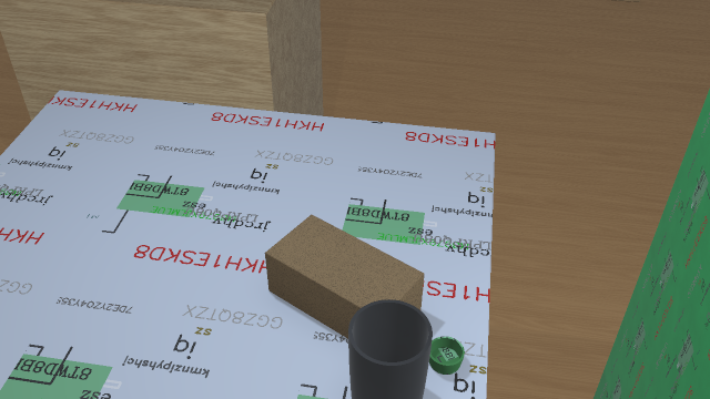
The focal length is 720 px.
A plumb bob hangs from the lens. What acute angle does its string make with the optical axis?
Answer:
50 deg
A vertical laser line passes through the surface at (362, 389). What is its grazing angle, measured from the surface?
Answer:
2 deg
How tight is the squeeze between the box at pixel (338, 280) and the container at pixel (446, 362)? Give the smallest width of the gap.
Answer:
45 mm
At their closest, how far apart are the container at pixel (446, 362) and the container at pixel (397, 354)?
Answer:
26 mm
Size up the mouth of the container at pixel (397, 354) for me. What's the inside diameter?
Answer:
80 mm
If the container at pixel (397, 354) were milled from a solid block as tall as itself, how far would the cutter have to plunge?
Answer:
117 mm
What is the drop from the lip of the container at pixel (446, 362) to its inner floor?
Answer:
16 mm
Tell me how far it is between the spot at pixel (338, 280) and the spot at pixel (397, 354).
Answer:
114 mm
